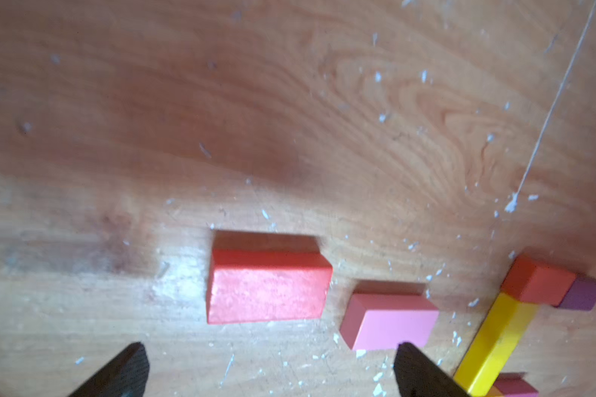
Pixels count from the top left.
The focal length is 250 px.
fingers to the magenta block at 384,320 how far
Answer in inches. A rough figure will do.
3 inches in a straight line.
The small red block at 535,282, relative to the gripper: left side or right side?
Right, judging by the image.
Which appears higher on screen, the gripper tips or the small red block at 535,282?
In the photo, the small red block at 535,282 appears higher than the gripper tips.
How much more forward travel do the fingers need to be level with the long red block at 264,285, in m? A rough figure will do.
Roughly 0.03 metres ahead of the tips.
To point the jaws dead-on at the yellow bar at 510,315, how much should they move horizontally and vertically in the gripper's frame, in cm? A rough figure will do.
You'd move 19 centimetres to the right and 7 centimetres down.
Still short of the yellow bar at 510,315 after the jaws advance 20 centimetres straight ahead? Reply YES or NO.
NO
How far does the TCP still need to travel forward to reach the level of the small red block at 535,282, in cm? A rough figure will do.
8 centimetres or so.
